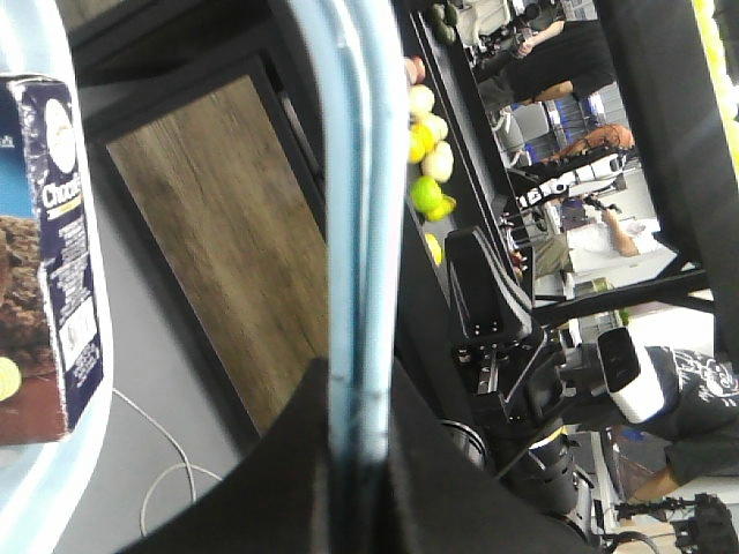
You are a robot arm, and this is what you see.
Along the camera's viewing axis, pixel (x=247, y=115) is 114.9 centimetres out.
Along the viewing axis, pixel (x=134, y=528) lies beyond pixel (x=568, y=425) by 83.6 centimetres.
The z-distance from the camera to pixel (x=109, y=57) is 121.8 centimetres.
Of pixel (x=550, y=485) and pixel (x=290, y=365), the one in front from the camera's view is pixel (x=550, y=485).
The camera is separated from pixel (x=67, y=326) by 21.0 centimetres.
